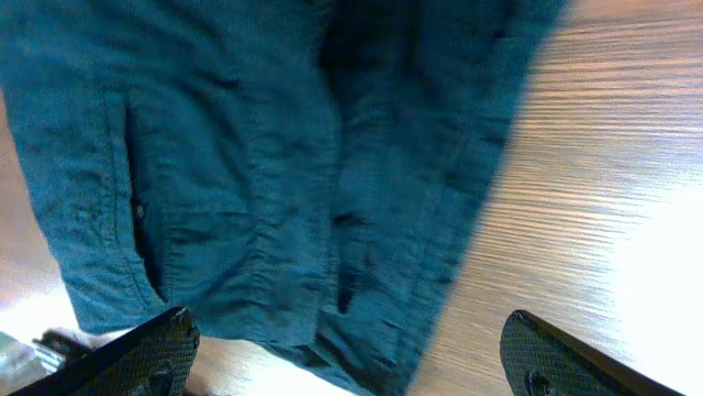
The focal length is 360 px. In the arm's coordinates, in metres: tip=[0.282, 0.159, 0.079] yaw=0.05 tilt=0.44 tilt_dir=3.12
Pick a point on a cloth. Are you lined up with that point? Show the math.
Cloth: at (259, 139)
Going straight down, the gripper lands at: (428, 207)
Gap right in the picture ≈ -0.079 m
Gap up in the picture ≈ 0.029 m
Picture right, in the arm's axes = (cos(yaw), sin(yaw)) = (cos(0.05), sin(0.05)) = (0.999, 0.050)
Picture up, in the arm's axes = (-sin(yaw), cos(yaw)) = (-0.050, 0.999)
Move = gap right × picture right + gap up × picture up = -0.079 × (0.999, 0.050) + 0.029 × (-0.050, 0.999) = (-0.080, 0.025) m
Target = tip + move = (0.282, 0.159) + (-0.080, 0.025) = (0.202, 0.184) m
Distance to move = √((-0.080)² + 0.025²) = 0.084 m
Lined up (within 0.02 m)? 0.084 ≥ 0.02, so no
